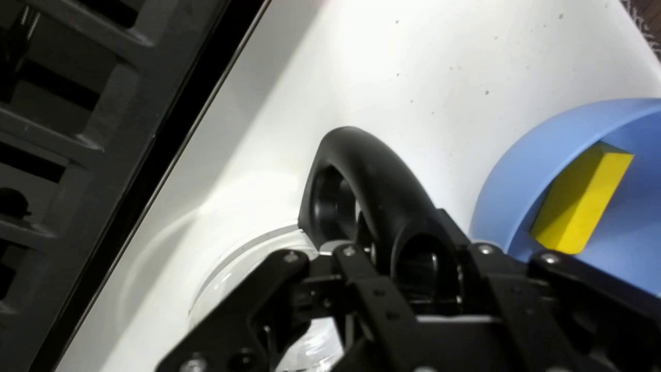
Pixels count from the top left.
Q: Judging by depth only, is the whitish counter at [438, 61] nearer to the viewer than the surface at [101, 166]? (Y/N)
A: N.
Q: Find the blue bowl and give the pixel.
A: [521, 171]
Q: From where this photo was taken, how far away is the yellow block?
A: 0.257 m.
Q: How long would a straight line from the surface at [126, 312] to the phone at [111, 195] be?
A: I can't answer that: there isn't a phone in the photo.
